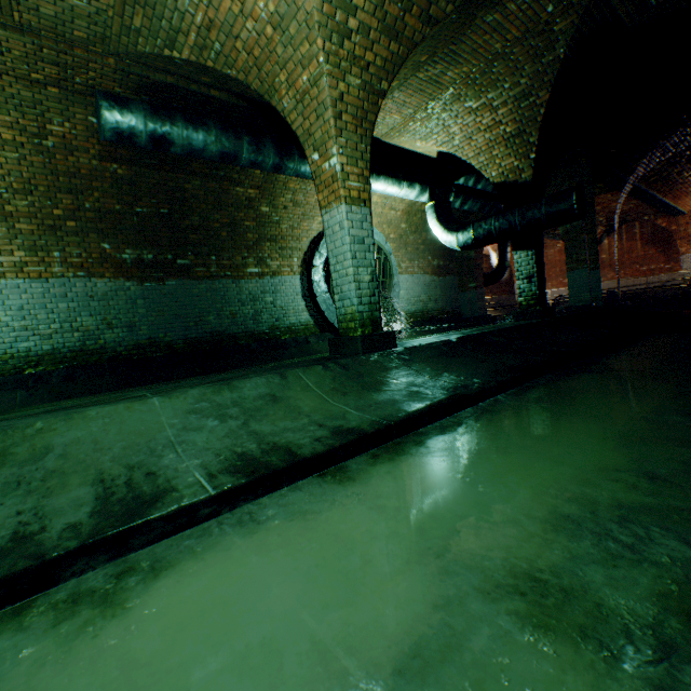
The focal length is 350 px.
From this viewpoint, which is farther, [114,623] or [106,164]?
[106,164]

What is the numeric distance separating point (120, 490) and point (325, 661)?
143 centimetres

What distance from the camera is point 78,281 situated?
6.51 meters

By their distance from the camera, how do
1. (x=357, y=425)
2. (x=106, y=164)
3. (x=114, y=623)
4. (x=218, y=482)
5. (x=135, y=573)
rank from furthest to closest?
(x=106, y=164) → (x=357, y=425) → (x=218, y=482) → (x=135, y=573) → (x=114, y=623)

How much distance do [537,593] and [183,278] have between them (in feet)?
26.7

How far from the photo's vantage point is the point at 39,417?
241 cm

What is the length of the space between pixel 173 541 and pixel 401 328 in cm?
1069

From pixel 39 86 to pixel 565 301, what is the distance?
27.7 m

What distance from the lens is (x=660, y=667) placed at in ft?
2.55

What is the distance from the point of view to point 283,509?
1688 mm

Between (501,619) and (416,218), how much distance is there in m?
12.0

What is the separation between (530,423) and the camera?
2.45 metres

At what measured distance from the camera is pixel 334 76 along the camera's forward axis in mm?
3781

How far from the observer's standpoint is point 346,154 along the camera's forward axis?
4086 millimetres

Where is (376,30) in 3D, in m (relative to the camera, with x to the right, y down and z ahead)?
(0.34, -3.47, 3.81)

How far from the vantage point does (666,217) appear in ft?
62.5

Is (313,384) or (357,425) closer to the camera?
(357,425)

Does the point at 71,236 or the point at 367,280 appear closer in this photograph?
the point at 367,280

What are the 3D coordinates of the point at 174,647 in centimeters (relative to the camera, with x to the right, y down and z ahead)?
(-49, 86, 99)

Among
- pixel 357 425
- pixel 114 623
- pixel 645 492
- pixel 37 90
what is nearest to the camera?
pixel 114 623

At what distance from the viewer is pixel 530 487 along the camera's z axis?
5.26ft

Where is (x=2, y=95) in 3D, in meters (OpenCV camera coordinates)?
(-4.91, -3.58, 4.95)

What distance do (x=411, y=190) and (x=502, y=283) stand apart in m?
20.1
